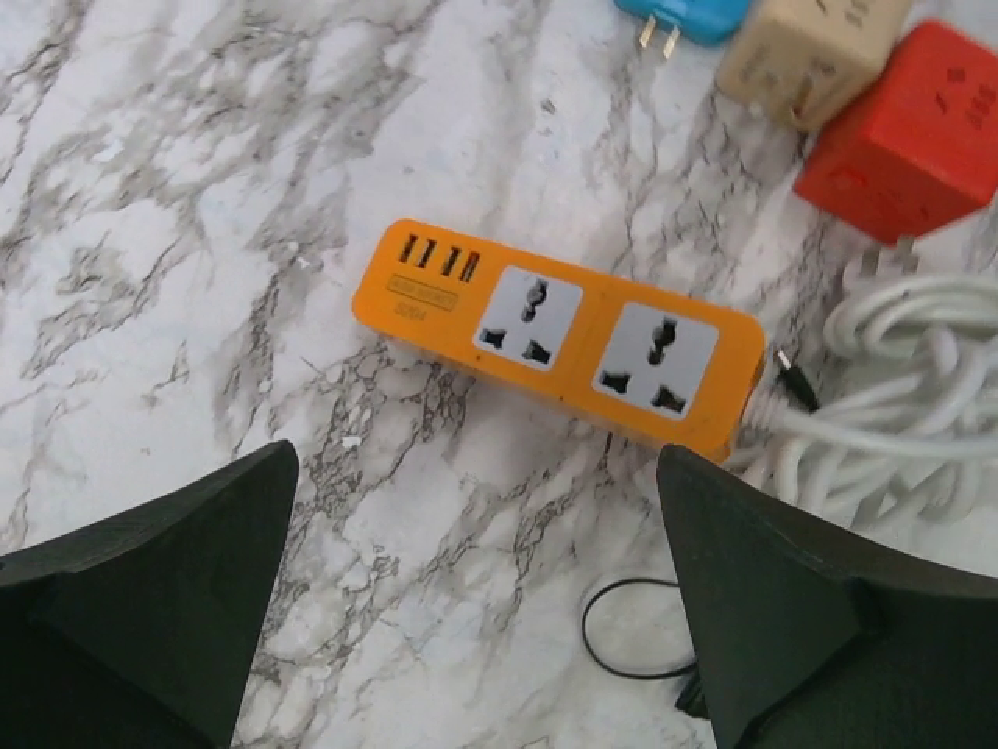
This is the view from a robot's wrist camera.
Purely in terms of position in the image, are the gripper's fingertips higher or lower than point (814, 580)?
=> Higher
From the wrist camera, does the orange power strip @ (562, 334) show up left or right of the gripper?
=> Right
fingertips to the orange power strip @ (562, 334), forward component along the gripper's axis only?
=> About 7.5 centimeters
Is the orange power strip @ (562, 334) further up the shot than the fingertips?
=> Yes
